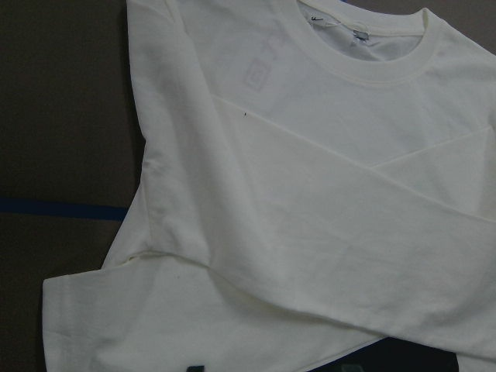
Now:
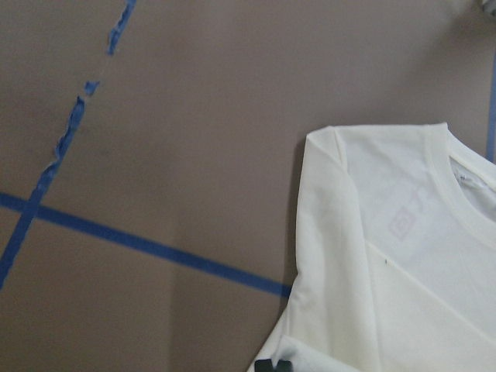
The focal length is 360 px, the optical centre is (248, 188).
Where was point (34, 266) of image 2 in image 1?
out of view
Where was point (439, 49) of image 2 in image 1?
out of view
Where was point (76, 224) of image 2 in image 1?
out of view
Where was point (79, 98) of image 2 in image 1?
out of view
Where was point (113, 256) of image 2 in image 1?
out of view
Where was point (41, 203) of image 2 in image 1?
out of view
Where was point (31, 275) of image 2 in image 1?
out of view
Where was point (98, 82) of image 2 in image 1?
out of view
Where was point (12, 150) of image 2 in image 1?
out of view
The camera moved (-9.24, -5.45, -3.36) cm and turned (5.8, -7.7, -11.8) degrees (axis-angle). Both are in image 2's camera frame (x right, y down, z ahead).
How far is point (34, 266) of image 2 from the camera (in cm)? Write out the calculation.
In image 1: out of view, so can't triangulate
Depth ~ 26.5 cm
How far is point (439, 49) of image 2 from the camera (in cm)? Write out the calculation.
In image 1: out of view, so can't triangulate
Depth ~ 40.3 cm
